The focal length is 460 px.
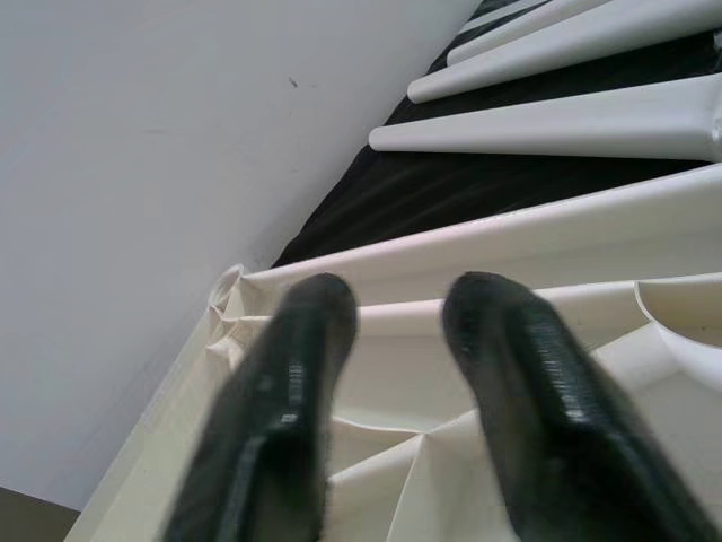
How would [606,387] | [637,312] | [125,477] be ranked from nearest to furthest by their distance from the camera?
[606,387], [637,312], [125,477]

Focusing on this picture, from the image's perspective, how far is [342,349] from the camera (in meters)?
0.085

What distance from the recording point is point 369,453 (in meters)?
0.234

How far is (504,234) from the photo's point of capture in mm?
262

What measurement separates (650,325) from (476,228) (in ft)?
0.412

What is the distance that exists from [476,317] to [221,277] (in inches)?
19.06

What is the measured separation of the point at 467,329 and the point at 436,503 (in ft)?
0.447

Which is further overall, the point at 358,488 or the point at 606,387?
the point at 358,488

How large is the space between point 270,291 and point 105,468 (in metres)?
0.289

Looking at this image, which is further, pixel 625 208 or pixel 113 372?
pixel 113 372

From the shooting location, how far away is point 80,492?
50.1 cm

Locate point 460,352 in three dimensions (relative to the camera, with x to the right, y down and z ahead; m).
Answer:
(0.019, 0.016, 0.093)

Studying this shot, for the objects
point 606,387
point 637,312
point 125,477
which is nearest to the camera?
point 606,387

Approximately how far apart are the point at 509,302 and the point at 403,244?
24.7 centimetres

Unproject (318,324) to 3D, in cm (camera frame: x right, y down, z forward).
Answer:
(-0.8, 0.9, 7.4)

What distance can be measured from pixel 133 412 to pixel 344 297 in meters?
0.520

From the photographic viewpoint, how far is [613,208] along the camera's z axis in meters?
0.220

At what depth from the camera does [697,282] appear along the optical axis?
6.29 inches

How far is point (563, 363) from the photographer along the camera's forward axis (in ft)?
0.206

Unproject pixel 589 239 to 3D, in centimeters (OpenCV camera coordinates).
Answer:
(11.4, -1.6, 23.3)

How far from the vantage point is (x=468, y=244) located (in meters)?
0.281

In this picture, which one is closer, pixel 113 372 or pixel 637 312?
pixel 637 312

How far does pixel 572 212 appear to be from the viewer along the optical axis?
234mm
